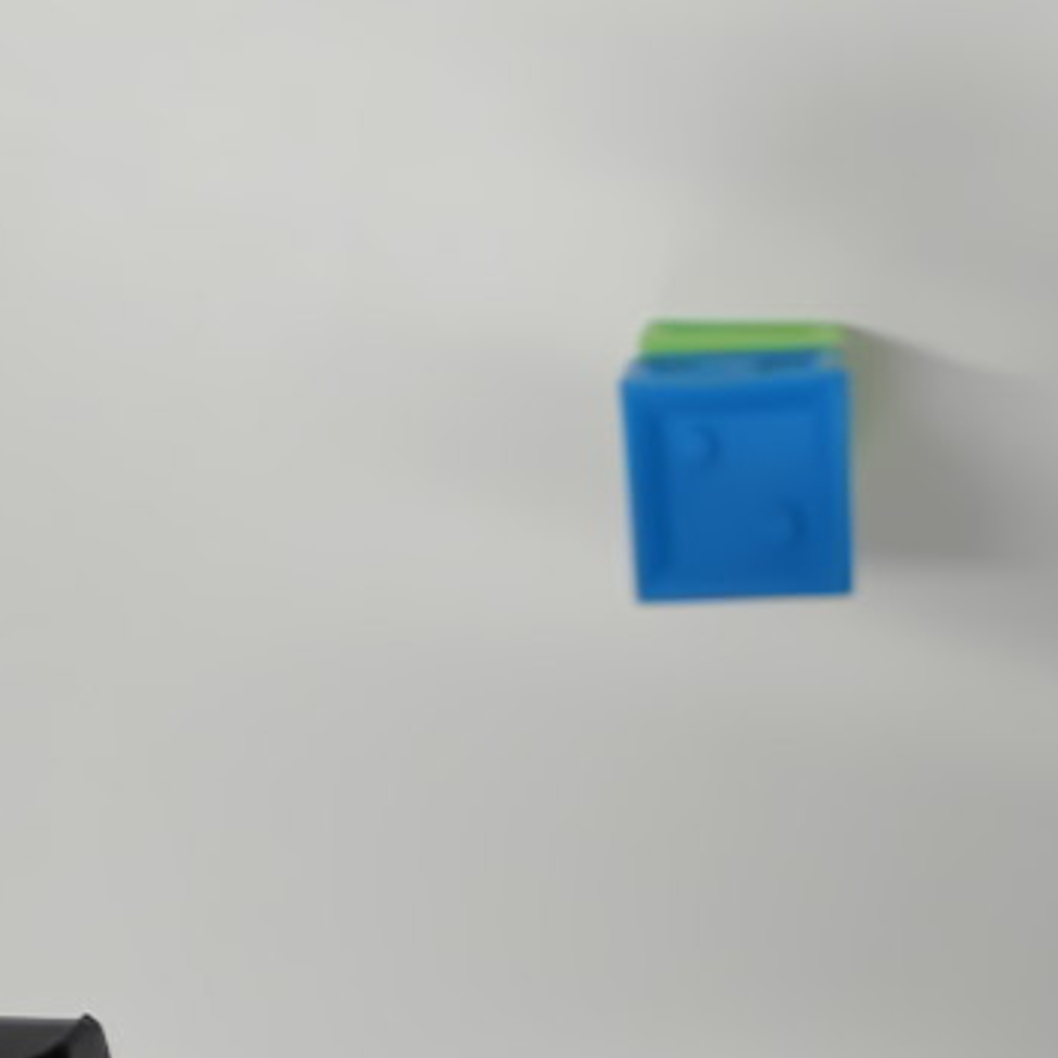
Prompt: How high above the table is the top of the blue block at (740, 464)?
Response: Its top is 11.2 cm up.

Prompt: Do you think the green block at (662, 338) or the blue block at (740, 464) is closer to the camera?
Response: Pretty sure it's the blue block.

